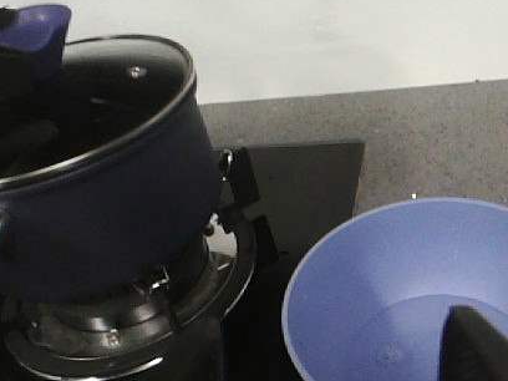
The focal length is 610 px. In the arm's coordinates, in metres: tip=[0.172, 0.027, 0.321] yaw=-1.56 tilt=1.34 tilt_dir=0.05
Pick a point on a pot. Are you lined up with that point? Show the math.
Pot: pixel (72, 184)
Going straight down, the gripper lands: below the picture
Gap right in the picture ≈ -0.139 m
Gap up in the picture ≈ 0.175 m
Picture right, in the arm's axes = (cos(yaw), sin(yaw)) = (cos(-1.56), sin(-1.56)) = (0.011, -1.000)
Picture up, in the arm's axes = (-sin(yaw), cos(yaw)) = (1.000, 0.011)
Move = gap right × picture right + gap up × picture up = -0.139 × (0.011, -1.000) + 0.175 × (1.000, 0.011) = (0.173, 0.141) m
Target = tip + move = (0.172, 0.027) + (0.173, 0.141) = (0.345, 0.168) m
Length of the move = √(0.173² + 0.141²) = 0.223 m
Lined up (within 0.02 m)? 0.223 ≥ 0.02, so no
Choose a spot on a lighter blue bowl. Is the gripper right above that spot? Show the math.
Lighter blue bowl: pixel (374, 289)
Going straight down, the gripper lands: below the picture
Gap right in the picture ≈ -0.004 m
Gap up in the picture ≈ 0.191 m
Picture right, in the arm's axes = (cos(yaw), sin(yaw)) = (cos(-1.56), sin(-1.56)) = (0.011, -1.000)
Picture up, in the arm's axes = (-sin(yaw), cos(yaw)) = (1.000, 0.011)
Move = gap right × picture right + gap up × picture up = -0.004 × (0.011, -1.000) + 0.191 × (1.000, 0.011) = (0.191, 0.006) m
Target = tip + move = (0.172, 0.027) + (0.191, 0.006) = (0.363, 0.033) m
Length of the move = √(0.191² + 0.006²) = 0.191 m
Lined up (within 0.02 m)? 0.191 ≥ 0.02, so no
